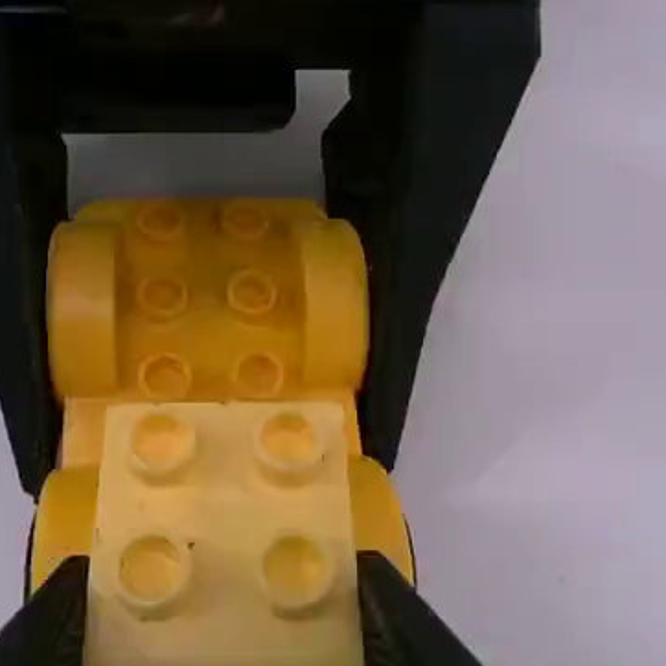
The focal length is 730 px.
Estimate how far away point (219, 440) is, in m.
0.094
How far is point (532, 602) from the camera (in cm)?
13.4
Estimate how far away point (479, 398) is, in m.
0.152
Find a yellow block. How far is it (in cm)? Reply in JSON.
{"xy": [221, 624], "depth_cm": 8.0}
